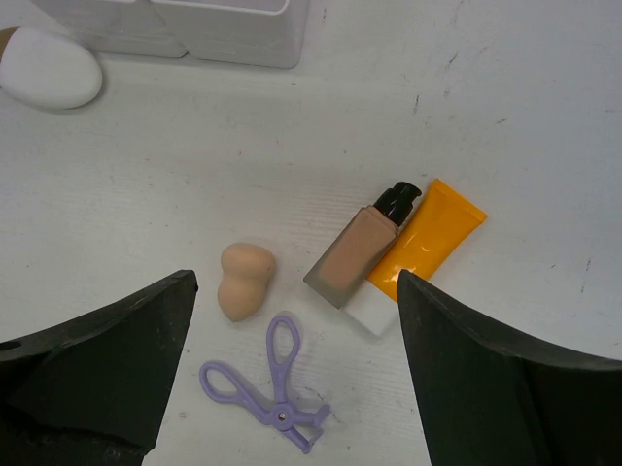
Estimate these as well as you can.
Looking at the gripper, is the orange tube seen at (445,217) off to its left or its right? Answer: right
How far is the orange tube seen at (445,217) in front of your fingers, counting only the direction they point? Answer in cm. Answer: 9.7 centimetres
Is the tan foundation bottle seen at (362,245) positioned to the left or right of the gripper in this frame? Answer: right
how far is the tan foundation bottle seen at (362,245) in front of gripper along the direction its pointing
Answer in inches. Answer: 3.0 inches
